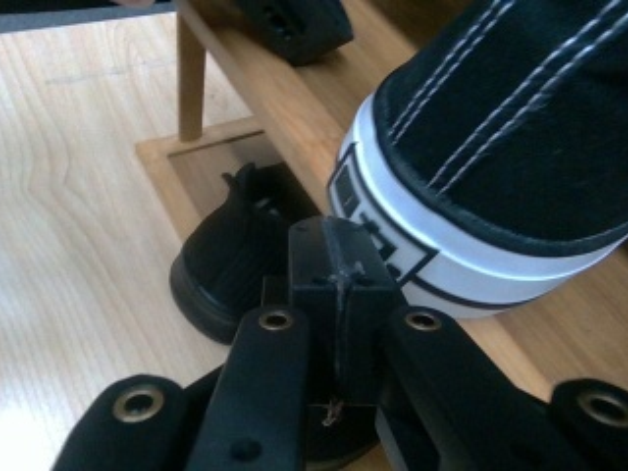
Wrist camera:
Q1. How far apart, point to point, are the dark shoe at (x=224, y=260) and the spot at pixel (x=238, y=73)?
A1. 107 mm

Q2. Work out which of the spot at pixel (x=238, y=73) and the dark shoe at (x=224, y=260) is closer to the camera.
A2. the spot at pixel (x=238, y=73)

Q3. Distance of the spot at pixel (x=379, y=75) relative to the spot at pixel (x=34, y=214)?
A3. 265 mm

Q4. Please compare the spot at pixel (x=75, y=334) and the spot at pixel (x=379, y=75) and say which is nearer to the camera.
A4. the spot at pixel (x=379, y=75)

